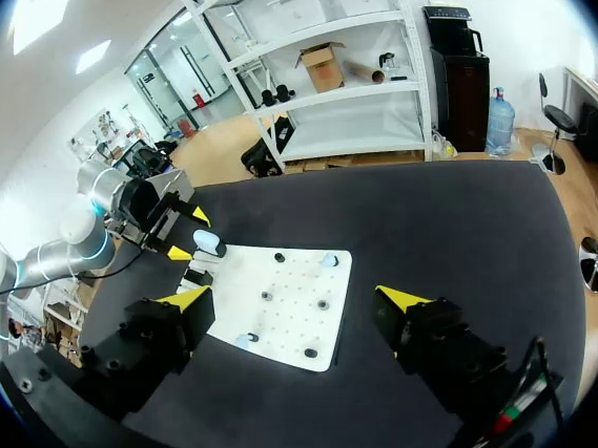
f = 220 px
From the look of it, pixel (367, 62) is 4.0 feet from the camera.
Pixel (176, 103) is at a depth of 11.2 feet.
Looking through the camera, pixel (219, 326) is about 0.9 feet away.
Between pixel (265, 165) and pixel (294, 273), the greater distance from the camera belongs to pixel (265, 165).
The camera is separated from pixel (452, 300) by 0.7 feet.
The camera sees pixel (160, 103) at a depth of 10.6 feet.
